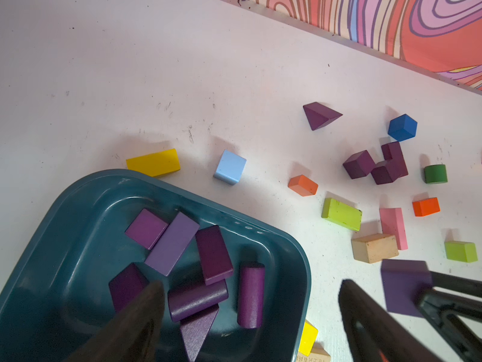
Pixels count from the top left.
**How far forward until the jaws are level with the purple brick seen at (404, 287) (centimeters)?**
roughly 3.5 cm

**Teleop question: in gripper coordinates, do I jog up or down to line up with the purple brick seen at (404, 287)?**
down

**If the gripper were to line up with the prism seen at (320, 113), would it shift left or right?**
right

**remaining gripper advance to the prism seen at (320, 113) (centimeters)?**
roughly 24.8 cm

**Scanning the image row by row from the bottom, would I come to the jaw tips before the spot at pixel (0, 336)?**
no

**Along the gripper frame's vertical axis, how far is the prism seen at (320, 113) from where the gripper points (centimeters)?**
up: 3.0 cm

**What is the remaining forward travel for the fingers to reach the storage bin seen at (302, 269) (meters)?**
roughly 0.093 m

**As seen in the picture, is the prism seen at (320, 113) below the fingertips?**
no

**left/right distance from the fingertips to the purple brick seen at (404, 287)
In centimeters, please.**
right: 11.1 cm

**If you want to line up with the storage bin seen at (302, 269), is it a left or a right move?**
right

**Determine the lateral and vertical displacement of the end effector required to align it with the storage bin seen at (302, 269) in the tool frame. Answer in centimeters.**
right: 5.6 cm, down: 9.6 cm

